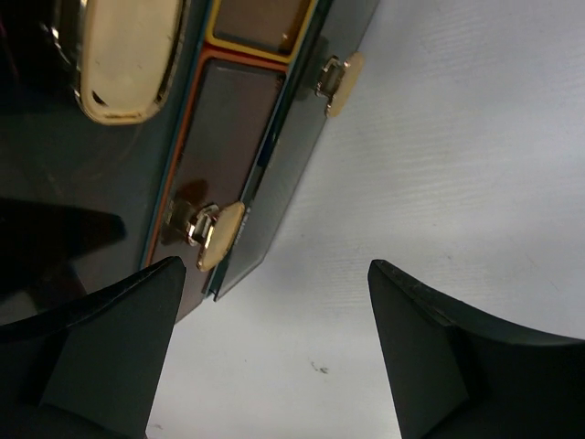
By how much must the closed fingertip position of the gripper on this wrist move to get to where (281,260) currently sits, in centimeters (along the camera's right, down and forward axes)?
(-0.1, 1.3, 16.2)

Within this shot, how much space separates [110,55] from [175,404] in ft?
1.491

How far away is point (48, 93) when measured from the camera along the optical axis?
0.255 ft

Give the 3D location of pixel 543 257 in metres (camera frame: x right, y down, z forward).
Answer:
(0.165, 0.021, 0.229)

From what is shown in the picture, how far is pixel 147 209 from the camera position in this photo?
0.132 meters

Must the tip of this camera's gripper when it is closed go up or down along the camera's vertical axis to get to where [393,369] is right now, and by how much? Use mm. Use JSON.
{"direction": "down", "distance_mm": 31}

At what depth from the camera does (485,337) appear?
0.219 ft

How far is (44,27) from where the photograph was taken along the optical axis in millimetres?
69

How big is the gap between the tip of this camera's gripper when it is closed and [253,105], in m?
0.072

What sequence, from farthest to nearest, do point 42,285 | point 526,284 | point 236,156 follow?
point 526,284 → point 236,156 → point 42,285

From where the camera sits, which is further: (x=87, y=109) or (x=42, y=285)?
(x=42, y=285)

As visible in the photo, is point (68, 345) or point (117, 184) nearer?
point (68, 345)

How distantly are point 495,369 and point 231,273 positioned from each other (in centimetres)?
19.5

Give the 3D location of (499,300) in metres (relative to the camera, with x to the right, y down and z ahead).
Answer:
(0.147, 0.053, 0.248)

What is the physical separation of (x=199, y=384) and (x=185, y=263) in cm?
27.7

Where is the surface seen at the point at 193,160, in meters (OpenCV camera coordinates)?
(-0.038, -0.025, 0.141)

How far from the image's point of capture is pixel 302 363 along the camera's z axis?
0.335m

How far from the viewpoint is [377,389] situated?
31.0cm

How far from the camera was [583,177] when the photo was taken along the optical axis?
0.685 feet

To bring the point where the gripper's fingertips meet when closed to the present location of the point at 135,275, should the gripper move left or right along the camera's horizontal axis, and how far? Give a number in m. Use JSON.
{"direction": "left", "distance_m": 0.045}

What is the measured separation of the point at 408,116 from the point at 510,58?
64 mm

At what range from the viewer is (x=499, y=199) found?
23.0cm

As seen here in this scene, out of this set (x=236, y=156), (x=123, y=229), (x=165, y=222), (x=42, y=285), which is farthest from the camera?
(x=236, y=156)

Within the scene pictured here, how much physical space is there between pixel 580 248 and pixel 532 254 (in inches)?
1.01

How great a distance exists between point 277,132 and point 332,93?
0.041m

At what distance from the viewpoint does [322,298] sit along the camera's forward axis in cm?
30.6

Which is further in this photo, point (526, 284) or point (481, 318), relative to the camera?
point (526, 284)
